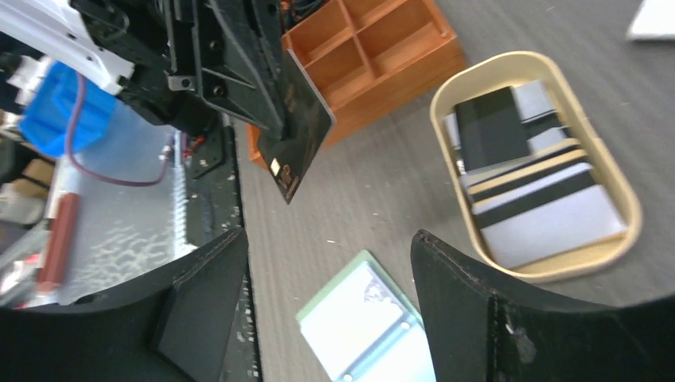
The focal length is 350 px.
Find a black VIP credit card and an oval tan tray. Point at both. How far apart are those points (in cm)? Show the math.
Black VIP credit card: at (286, 154), depth ≈ 21.7 cm
Oval tan tray: at (514, 68), depth ≈ 30.5 cm
Offset across the image ≈ 21.0 cm
Depth offset = 30.5 - 21.7 = 8.8 cm
Straight-line distance = sqrt(offset across the image^2 + depth offset^2) = sqrt(21.0^2 + 8.8^2) = 22.8 cm
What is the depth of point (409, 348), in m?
0.288
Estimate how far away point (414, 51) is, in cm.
40.0
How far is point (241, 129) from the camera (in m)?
0.533
